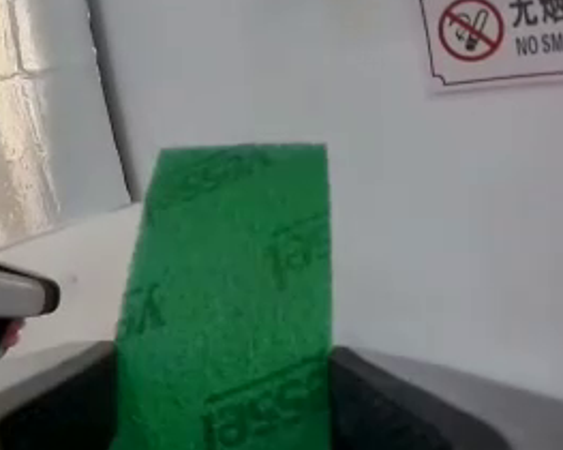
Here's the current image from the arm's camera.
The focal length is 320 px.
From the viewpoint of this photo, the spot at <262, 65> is 44.4 centimeters away.
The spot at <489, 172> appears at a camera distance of 32.7 centimeters.
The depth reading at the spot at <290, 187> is 10.9 centimeters.
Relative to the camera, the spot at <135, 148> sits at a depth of 71.1 centimeters.
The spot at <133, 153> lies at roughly 71.9 centimeters from the camera.
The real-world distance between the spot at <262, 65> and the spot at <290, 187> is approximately 40.3 centimeters.
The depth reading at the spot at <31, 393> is 5.1 centimeters.
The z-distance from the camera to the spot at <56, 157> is 58.7 centimeters.
